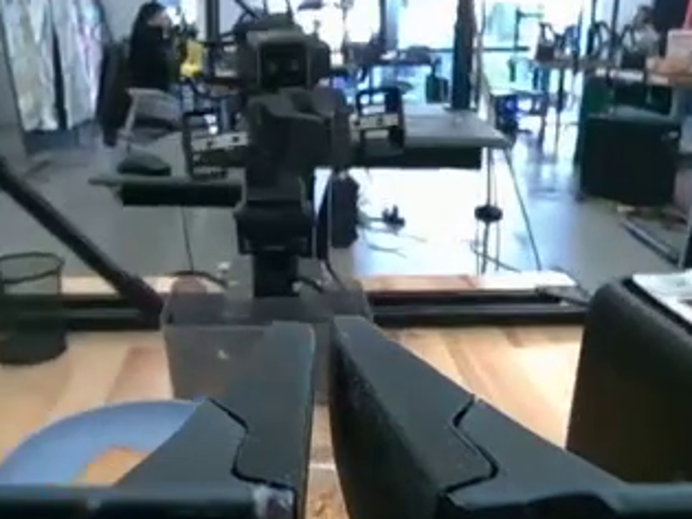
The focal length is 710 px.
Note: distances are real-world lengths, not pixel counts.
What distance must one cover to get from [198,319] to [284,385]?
59.7cm

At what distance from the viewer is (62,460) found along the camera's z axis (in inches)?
20.23

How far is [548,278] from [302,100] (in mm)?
533

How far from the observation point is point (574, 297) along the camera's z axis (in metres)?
0.903

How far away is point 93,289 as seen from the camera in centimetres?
87.3

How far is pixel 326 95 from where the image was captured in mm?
562

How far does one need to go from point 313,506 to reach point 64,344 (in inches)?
18.33

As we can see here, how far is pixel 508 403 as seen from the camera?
69.2 cm

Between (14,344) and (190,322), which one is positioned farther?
(14,344)

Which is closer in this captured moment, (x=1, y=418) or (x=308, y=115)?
(x=308, y=115)

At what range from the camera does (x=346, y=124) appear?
0.549 meters

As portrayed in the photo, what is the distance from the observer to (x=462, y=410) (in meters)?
0.077

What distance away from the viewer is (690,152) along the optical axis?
16.917ft

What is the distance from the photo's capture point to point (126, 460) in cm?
51.7

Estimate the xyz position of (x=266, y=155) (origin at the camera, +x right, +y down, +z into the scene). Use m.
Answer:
(-0.063, -0.082, 0.554)

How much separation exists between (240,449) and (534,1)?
18.796 feet

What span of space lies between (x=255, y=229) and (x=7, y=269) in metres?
0.278

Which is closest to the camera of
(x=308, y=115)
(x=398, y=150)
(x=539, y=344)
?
(x=308, y=115)

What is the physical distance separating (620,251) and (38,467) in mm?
3782

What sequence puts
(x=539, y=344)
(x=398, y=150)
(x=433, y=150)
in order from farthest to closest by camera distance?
(x=433, y=150) → (x=539, y=344) → (x=398, y=150)

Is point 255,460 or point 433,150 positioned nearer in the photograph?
point 255,460

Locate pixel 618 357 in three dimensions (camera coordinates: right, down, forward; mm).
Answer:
(165, 59, 465)

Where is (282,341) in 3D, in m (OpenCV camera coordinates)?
(-0.009, 0.011, 0.095)
